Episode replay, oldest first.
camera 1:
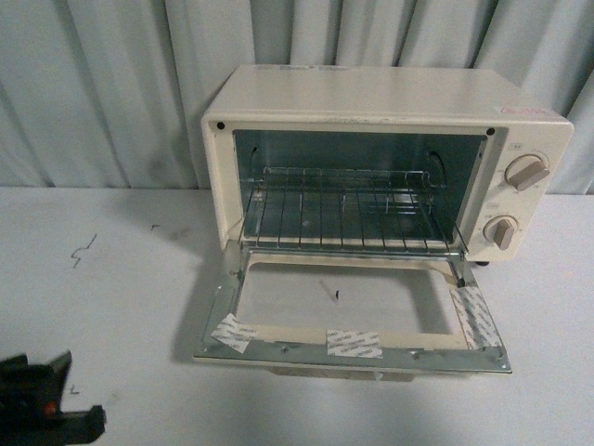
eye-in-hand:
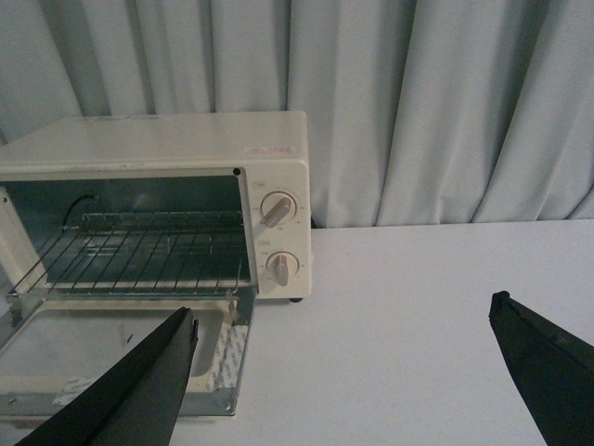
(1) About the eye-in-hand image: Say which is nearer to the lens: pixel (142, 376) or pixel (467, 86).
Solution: Pixel (142, 376).
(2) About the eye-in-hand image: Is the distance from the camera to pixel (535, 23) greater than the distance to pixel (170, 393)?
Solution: Yes.
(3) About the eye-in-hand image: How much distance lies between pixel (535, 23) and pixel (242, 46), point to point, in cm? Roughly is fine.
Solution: 38 cm.
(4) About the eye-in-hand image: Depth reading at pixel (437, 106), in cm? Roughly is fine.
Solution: 50 cm.
